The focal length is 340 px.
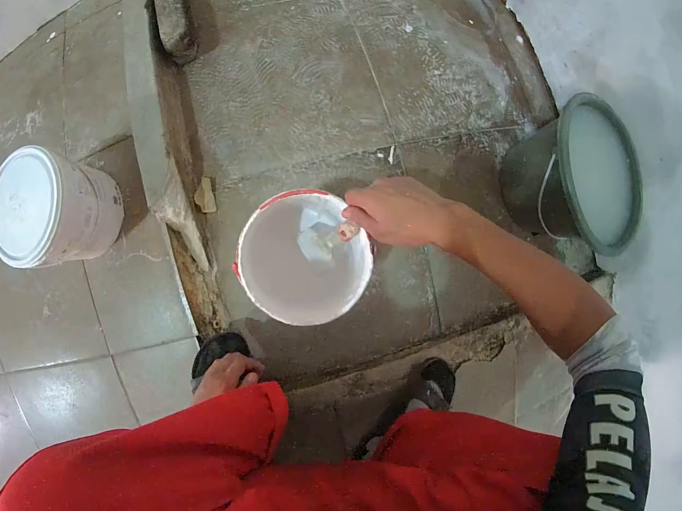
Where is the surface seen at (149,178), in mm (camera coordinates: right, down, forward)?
(-309, -129, 472)

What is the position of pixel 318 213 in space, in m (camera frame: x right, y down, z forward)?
(-0.040, -0.075, 0.599)

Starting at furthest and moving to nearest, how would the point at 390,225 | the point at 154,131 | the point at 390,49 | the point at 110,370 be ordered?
1. the point at 390,49
2. the point at 110,370
3. the point at 154,131
4. the point at 390,225

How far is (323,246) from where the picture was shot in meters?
0.527

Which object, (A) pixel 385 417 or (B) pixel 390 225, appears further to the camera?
(A) pixel 385 417

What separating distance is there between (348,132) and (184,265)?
396mm

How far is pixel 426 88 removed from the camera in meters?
0.639

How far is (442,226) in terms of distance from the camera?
339mm

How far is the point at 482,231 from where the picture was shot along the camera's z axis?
317 mm

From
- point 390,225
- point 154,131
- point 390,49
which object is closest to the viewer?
point 390,225

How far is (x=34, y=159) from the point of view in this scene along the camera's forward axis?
306 mm

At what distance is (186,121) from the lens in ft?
1.829

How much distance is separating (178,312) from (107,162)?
12.64 inches

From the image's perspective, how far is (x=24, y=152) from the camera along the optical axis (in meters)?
0.302

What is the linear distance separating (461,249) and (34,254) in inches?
21.16

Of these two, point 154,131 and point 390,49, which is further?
point 390,49

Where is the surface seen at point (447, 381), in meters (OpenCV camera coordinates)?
(0.208, 0.234, 0.580)

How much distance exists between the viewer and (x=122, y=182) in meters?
0.505

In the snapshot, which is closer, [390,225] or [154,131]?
[390,225]

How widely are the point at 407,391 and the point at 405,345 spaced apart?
0.101m

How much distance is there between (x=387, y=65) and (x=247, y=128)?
324 mm

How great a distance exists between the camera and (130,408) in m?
0.528

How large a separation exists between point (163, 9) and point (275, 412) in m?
0.727
